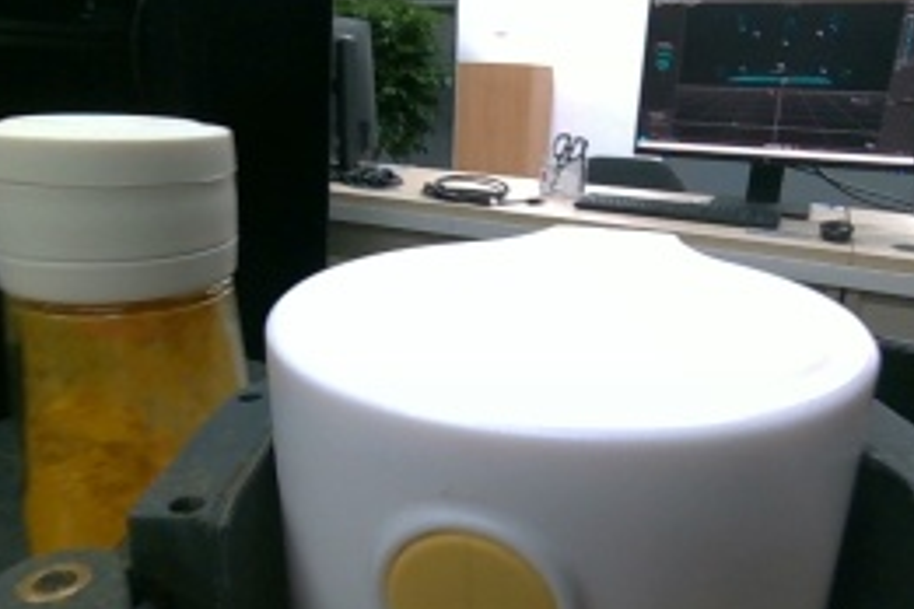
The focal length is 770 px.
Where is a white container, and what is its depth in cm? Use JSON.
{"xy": [572, 484], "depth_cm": 5.6}
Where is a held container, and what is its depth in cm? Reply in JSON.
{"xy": [103, 327], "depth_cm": 16.2}
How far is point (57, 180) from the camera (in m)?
0.150
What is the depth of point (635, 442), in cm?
5.6
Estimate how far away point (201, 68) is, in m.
1.400
